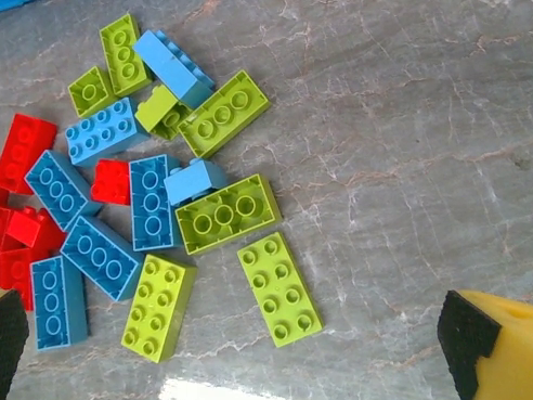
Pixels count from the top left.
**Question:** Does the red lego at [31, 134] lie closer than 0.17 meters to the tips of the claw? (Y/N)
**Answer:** N.

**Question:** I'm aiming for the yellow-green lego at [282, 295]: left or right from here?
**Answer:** Right.

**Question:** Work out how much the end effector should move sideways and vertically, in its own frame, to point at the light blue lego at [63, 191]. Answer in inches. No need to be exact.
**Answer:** Move 5 inches left and 4 inches down.

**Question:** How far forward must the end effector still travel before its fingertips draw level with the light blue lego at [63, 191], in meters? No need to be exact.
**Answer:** Roughly 0.21 meters.

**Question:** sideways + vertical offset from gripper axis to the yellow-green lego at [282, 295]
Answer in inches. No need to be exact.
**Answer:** 1 inch right, 5 inches down.

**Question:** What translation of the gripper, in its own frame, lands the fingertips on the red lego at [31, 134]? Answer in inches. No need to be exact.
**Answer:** Go 7 inches left, 3 inches down and 10 inches forward.

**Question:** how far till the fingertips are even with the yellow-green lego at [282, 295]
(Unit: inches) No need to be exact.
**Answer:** Roughly 5 inches.

